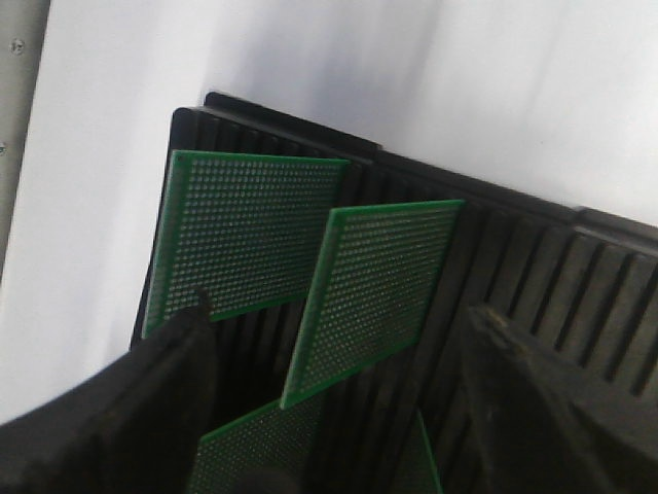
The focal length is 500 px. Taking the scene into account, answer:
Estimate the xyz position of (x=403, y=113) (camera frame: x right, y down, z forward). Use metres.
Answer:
(0.033, -0.049, 0.225)

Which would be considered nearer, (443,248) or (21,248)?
(443,248)

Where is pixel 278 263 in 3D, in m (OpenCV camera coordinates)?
(-0.020, 0.015, 0.194)

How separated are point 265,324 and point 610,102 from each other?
16.8 centimetres

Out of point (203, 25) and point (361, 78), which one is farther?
point (203, 25)

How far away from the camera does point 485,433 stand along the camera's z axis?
0.09m

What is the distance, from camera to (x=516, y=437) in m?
0.08

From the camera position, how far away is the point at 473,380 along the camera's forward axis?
0.10 m

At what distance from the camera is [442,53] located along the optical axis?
218 mm

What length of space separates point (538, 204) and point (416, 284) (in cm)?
5.9

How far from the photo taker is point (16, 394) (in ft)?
1.04

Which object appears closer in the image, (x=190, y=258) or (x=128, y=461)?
(x=128, y=461)

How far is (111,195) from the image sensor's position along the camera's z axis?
0.922ft

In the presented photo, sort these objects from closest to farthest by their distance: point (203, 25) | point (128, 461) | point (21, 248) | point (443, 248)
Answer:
point (128, 461) < point (443, 248) < point (203, 25) < point (21, 248)

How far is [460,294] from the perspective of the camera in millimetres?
192

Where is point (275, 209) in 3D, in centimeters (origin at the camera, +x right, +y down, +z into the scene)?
(-2.0, -0.5, 18.1)

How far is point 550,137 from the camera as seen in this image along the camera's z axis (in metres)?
0.21

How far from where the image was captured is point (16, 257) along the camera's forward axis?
1.008ft

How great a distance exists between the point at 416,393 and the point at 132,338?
14.8cm

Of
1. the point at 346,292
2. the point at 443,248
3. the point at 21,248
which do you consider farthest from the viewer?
the point at 21,248

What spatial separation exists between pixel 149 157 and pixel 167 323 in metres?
0.19

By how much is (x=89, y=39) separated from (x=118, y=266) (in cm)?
12.5

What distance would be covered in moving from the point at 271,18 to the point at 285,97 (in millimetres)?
38
